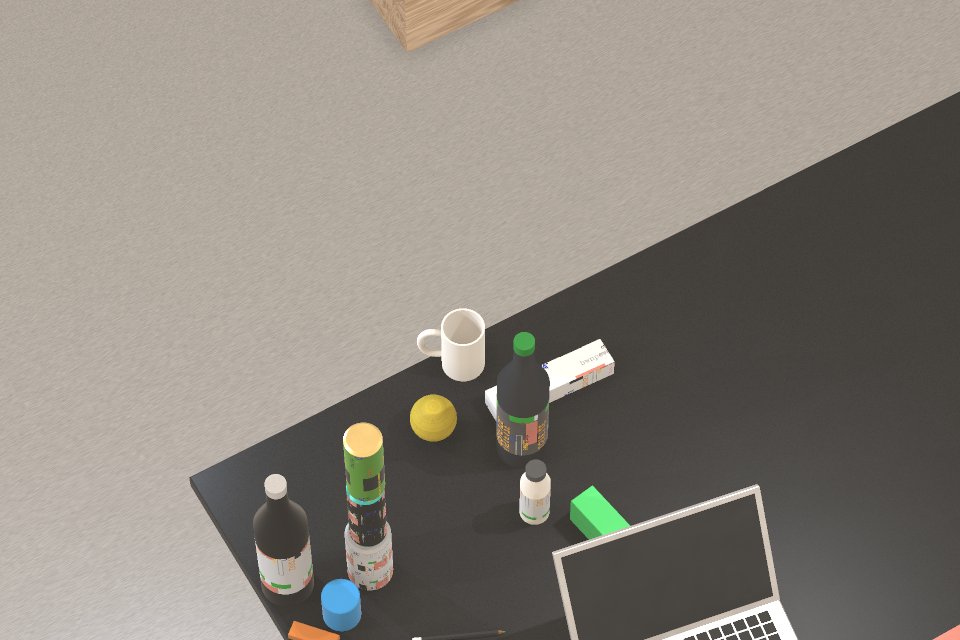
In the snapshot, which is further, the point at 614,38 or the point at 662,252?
the point at 614,38

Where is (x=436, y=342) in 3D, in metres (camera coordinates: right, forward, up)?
(-0.079, 5.463, -0.041)

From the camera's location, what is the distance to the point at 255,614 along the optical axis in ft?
16.982

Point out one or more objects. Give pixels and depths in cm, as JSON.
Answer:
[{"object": "bottle", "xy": [283, 546], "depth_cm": 414.8}]

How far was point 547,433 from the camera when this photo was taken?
14.416 ft

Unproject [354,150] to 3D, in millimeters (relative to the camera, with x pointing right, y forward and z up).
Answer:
(-238, 5685, 321)

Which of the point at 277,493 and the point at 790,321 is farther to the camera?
the point at 790,321

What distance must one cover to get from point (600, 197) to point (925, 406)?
128.1 cm

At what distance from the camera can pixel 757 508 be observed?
4.230m

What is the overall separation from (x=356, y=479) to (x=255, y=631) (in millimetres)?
1173

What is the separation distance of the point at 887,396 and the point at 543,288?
3.802ft

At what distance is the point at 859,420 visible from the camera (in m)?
4.468

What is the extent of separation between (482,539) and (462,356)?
278mm

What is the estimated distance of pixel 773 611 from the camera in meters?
4.290

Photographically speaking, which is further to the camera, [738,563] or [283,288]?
[283,288]

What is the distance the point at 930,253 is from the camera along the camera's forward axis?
15.165 ft

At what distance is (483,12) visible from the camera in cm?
583.3

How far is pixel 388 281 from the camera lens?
5.532 metres
